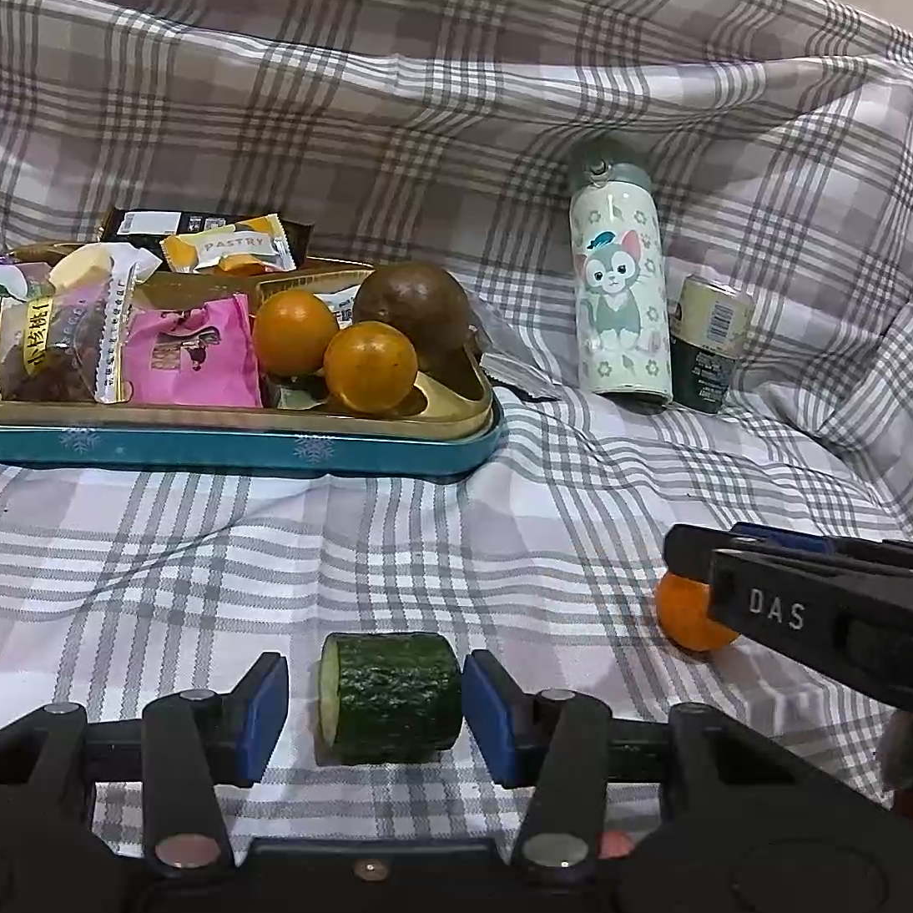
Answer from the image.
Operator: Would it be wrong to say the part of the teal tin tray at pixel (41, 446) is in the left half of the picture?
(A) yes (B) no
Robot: B
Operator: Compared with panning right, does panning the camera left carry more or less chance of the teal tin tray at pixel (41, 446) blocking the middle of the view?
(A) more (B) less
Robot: A
